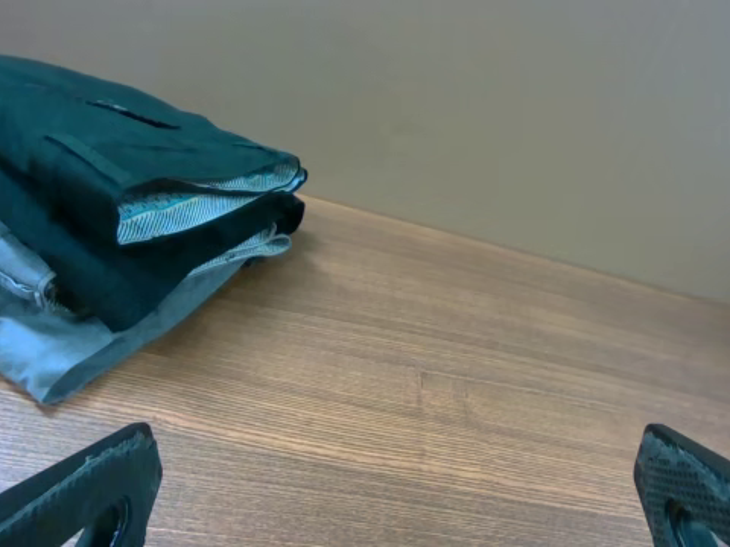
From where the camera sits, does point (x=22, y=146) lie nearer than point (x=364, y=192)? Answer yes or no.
Yes.
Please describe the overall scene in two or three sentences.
A brown wood-grain surface extends across the view and meets a plain, greyish-beige wall. A pile of dark green and light blue fabric, possibly clothing, lies at the left, while the rest of the surface is clear. Two dark gripper fingers are visible at the lower left and lower right edges.
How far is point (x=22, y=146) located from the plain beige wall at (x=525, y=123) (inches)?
18.5 in.
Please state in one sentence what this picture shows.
The picture shows dark green and light blue fabric items piled at the left of a wood-grain surface, with a plain wall behind and two gripper fingers at the lower edges.
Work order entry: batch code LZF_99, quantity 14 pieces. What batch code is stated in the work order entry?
LZF_99
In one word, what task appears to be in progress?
Folding
